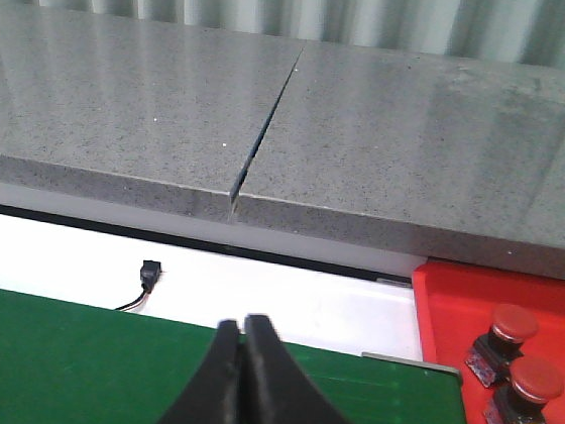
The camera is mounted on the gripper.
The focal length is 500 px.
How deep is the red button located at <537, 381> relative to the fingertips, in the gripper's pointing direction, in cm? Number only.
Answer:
21.7
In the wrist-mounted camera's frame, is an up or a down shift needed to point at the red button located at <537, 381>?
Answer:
down
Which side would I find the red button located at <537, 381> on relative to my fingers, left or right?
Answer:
right
